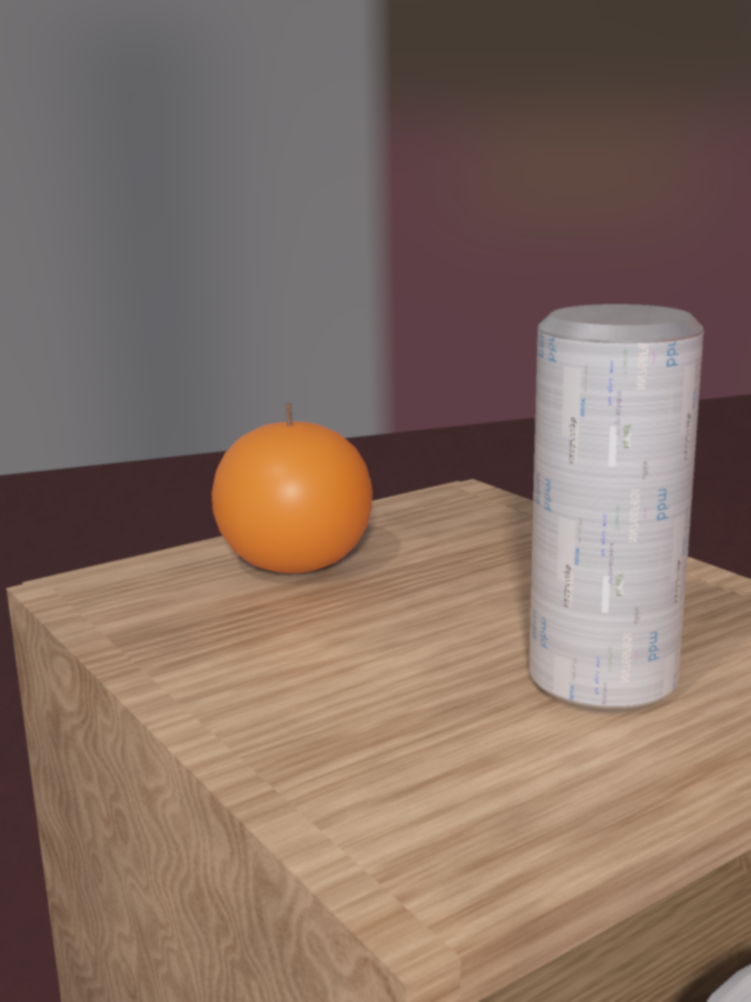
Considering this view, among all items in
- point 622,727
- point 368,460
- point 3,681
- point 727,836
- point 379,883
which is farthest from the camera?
point 368,460

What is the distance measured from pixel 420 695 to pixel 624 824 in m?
0.10

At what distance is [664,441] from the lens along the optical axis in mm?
353

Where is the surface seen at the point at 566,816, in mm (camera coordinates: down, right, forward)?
(93, 56, 328)

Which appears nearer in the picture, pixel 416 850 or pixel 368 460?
pixel 416 850

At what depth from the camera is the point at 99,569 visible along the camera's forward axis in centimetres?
52.5

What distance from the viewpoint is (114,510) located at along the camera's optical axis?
4297 mm

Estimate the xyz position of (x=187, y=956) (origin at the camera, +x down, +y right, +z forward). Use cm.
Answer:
(16.0, -6.6, 39.3)

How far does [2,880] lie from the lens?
215.1 cm

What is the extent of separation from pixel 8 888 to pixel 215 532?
2003 mm

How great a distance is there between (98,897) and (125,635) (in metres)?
0.12

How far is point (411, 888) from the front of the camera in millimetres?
298

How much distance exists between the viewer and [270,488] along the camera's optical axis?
479mm

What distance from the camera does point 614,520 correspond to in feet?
1.18

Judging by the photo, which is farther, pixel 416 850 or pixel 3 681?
pixel 3 681

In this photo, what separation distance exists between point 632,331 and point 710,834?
15.1 centimetres

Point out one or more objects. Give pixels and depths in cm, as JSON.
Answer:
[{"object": "can", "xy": [612, 502], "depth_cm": 35.8}]

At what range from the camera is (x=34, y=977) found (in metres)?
1.90
